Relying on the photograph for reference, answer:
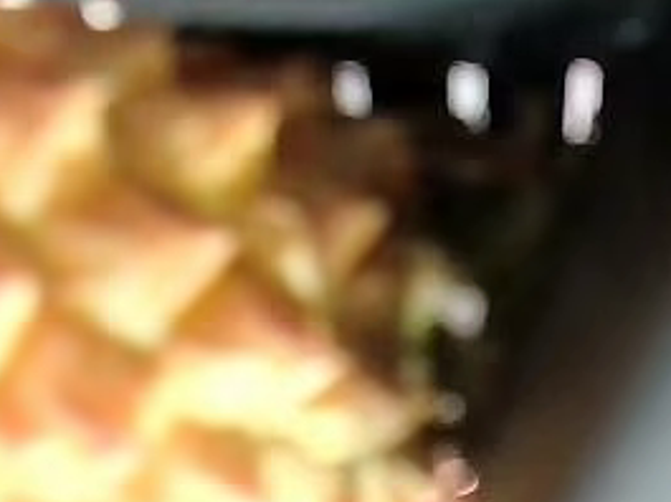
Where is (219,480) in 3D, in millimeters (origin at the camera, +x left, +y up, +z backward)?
(13, -26, -88)

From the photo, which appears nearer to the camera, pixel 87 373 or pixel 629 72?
pixel 629 72

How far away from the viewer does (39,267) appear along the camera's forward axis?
8.4cm

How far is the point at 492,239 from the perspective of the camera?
0.091 meters

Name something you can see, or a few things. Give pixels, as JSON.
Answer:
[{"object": "pineapple", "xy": [3, 409]}]

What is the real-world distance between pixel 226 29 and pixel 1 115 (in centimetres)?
2.4

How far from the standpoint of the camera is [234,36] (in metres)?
0.089

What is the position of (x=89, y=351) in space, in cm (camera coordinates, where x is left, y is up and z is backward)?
(2.5, -1.1, -8.4)

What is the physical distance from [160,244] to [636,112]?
0.049 m

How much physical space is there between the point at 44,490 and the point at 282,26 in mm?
54

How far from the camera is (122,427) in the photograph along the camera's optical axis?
0.275ft

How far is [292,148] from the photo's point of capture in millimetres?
89

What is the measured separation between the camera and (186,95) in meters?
0.086

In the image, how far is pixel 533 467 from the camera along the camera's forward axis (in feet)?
0.242

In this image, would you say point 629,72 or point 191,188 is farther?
point 191,188

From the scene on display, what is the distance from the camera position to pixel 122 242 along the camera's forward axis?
8.4 centimetres

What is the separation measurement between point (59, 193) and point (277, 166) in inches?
0.86
